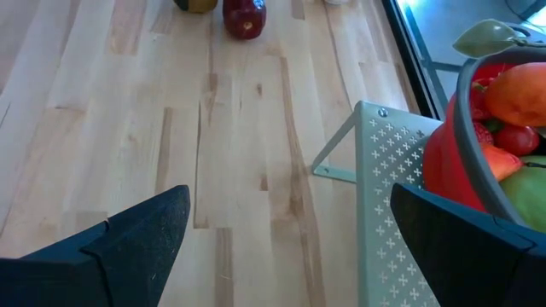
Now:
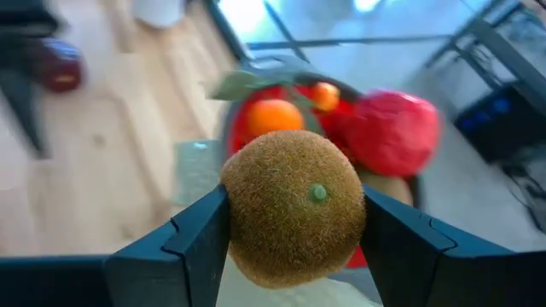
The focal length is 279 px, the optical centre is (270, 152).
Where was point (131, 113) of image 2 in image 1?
[291, 74]
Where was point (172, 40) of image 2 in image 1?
[341, 17]
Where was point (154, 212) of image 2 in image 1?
[293, 174]
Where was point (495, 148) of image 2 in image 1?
out of view
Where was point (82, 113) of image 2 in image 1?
[250, 63]
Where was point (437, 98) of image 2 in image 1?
out of view
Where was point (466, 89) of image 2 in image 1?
out of view
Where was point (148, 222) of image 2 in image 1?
[285, 180]
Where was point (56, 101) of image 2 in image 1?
[232, 47]
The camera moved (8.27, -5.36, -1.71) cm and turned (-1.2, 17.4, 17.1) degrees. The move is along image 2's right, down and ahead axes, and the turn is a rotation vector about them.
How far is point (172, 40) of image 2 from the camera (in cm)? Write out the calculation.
Same point in image 1: (341, 17)
Lens distortion: small
Without the rotation = (341, 17) rotated by (1.2, -17.4, -17.1) degrees = (213, 9)
Parallax in x = 213 − 172 = 41 px
Pixels from centre = 213 − 270 = -57 px
Depth = (focal length × move right − pixels from centre × move ahead) / parallax = (279 × 8.27 − (-57) × (-1.71)) / 41 = (2307.33 − 97.47) / 41 = 2209.86 / 41 = 53.9 cm
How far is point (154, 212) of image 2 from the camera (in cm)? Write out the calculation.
Same point in image 1: (293, 174)
Lens distortion: small
Without the rotation = (293, 174) rotated by (1.2, -17.4, -17.1) degrees = (213, 173)
Parallax in x = 213 − 154 = 59 px
Pixels from centre = 213 − 270 = -57 px
Depth = (focal length × move right − pixels from centre × move ahead) / parallax = (279 × 8.27 − (-57) × (-1.71)) / 59 = (2307.33 − 97.47) / 59 = 2209.86 / 59 = 37.5 cm
